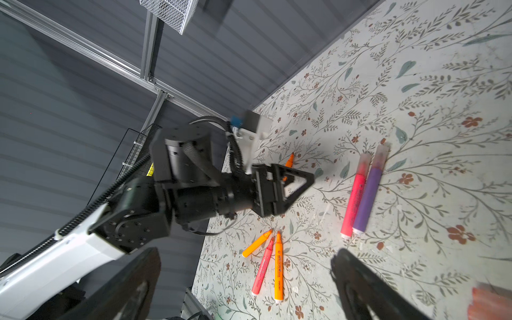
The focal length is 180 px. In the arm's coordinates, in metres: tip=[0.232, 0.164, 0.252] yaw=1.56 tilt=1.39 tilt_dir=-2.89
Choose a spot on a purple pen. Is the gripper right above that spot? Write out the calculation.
Purple pen: at (383, 149)
Going straight down, the gripper lands at: (427, 302)
Error right in the picture: about 0.053 m, ignoring height (the point only appears left of the landing spot because of the viewpoint)
Error up in the picture: about 0.174 m
Picture right, in the arm's axes = (cos(yaw), sin(yaw)) = (cos(1.56), sin(1.56)) = (0.011, 1.000)
Picture up, in the arm's axes = (-sin(yaw), cos(yaw)) = (-1.000, 0.011)
Move = error right * picture right + error up * picture up = 0.053 * (0.011, 1.000) + 0.174 * (-1.000, 0.011) = (-0.173, 0.055) m
Target = tip + move = (0.232, 0.164) + (-0.173, 0.055) = (0.059, 0.219) m
Distance to move = sqrt((-0.173)^2 + 0.055^2) = 0.182 m
Lined up (within 0.02 m)? 0.182 >= 0.02, so no
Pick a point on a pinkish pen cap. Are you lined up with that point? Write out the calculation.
Pinkish pen cap: at (363, 164)
Going straight down, the gripper lands at: (427, 302)
Error right in the picture: about 0.018 m, ignoring height (the point only appears left of the landing spot because of the viewpoint)
Error up in the picture: about 0.169 m
Picture right, in the arm's axes = (cos(yaw), sin(yaw)) = (cos(1.56), sin(1.56)) = (0.011, 1.000)
Picture up, in the arm's axes = (-sin(yaw), cos(yaw)) = (-1.000, 0.011)
Move = error right * picture right + error up * picture up = 0.018 * (0.011, 1.000) + 0.169 * (-1.000, 0.011) = (-0.169, 0.020) m
Target = tip + move = (0.232, 0.164) + (-0.169, 0.020) = (0.063, 0.184) m
Distance to move = sqrt((-0.169)^2 + 0.020^2) = 0.170 m
Lined up (within 0.02 m)? 0.170 >= 0.02, so no
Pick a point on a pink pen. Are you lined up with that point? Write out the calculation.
Pink pen: at (264, 264)
Going straight down, the gripper lands at: (427, 302)
Error right in the picture: about -0.256 m
Error up in the picture: about 0.092 m
Picture right, in the arm's axes = (cos(yaw), sin(yaw)) = (cos(1.56), sin(1.56)) = (0.011, 1.000)
Picture up, in the arm's axes = (-sin(yaw), cos(yaw)) = (-1.000, 0.011)
Move = error right * picture right + error up * picture up = -0.256 * (0.011, 1.000) + 0.092 * (-1.000, 0.011) = (-0.095, -0.255) m
Target = tip + move = (0.232, 0.164) + (-0.095, -0.255) = (0.137, -0.091) m
Distance to move = sqrt((-0.095)^2 + (-0.255)^2) = 0.272 m
Lined up (within 0.02 m)? 0.272 >= 0.02, so no
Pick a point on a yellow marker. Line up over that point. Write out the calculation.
Yellow marker: at (262, 239)
Going straight down, the gripper lands at: (427, 302)
Error right in the picture: about -0.255 m
Error up in the picture: about 0.144 m
Picture right, in the arm's axes = (cos(yaw), sin(yaw)) = (cos(1.56), sin(1.56)) = (0.011, 1.000)
Picture up, in the arm's axes = (-sin(yaw), cos(yaw)) = (-1.000, 0.011)
Move = error right * picture right + error up * picture up = -0.255 * (0.011, 1.000) + 0.144 * (-1.000, 0.011) = (-0.147, -0.253) m
Target = tip + move = (0.232, 0.164) + (-0.147, -0.253) = (0.085, -0.089) m
Distance to move = sqrt((-0.147)^2 + (-0.253)^2) = 0.293 m
Already lined up (within 0.02 m)? 0.293 >= 0.02, so no
